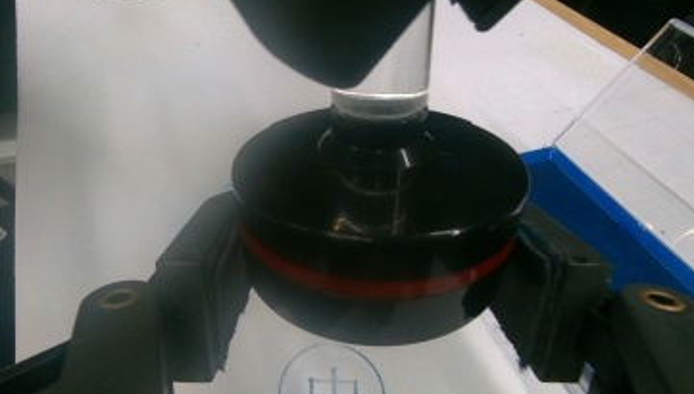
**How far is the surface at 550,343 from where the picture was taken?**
8 centimetres

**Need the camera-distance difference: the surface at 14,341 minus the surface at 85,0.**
-17 centimetres

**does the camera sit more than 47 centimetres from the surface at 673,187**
No

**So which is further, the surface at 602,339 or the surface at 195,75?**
The surface at 195,75

